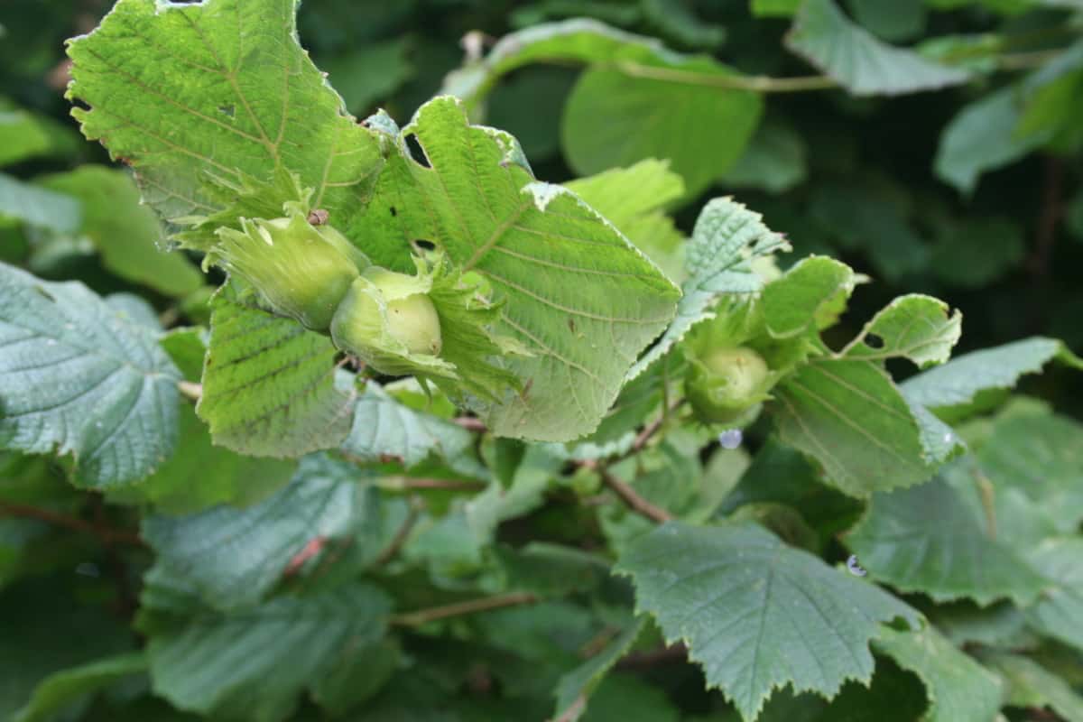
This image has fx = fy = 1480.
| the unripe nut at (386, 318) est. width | 1.7 cm |
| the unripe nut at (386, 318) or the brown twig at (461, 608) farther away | The brown twig |
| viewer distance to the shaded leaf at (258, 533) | 34.9 cm |
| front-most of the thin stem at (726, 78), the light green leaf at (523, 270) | The light green leaf |
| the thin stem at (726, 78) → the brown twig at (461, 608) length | 20.1 cm |
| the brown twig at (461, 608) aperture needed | 0.3 cm |
